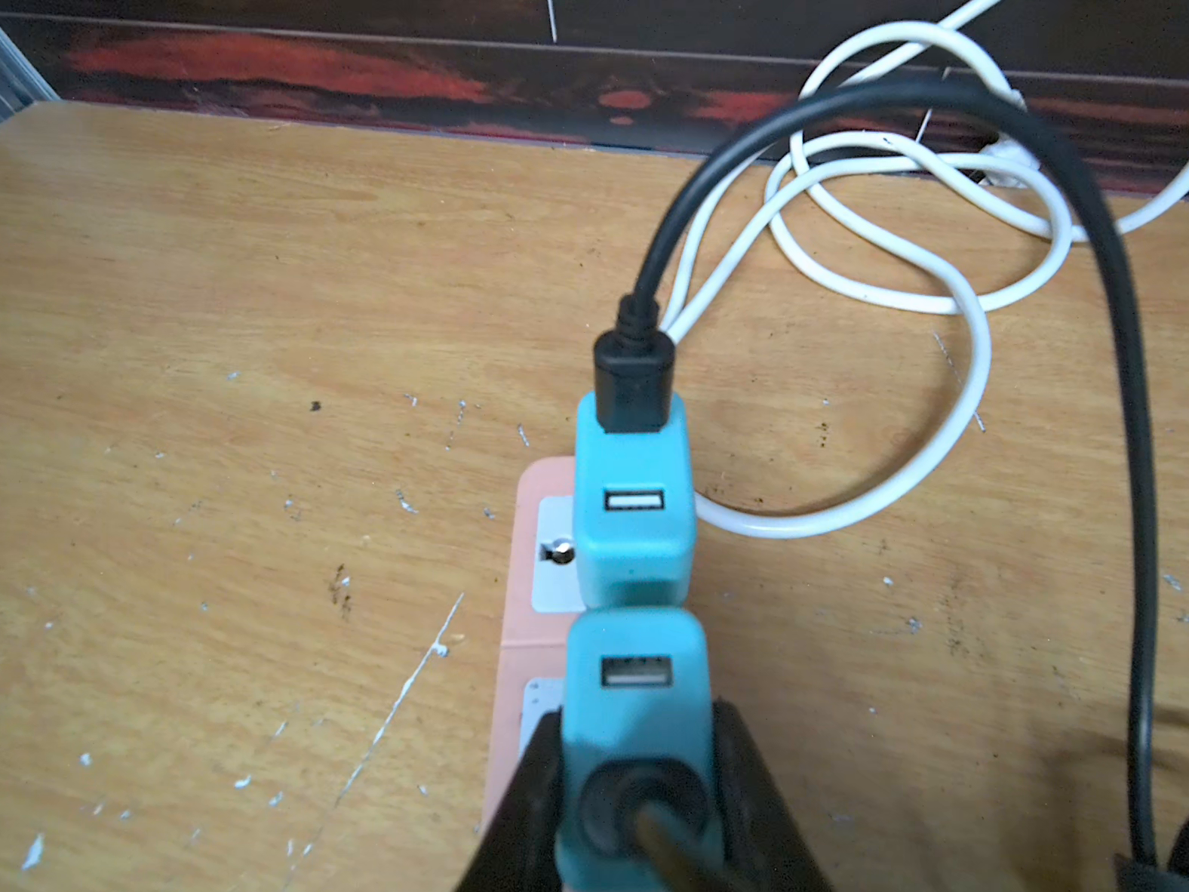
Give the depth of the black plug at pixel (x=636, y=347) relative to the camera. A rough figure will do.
4 inches
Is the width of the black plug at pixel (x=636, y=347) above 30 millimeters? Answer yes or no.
No
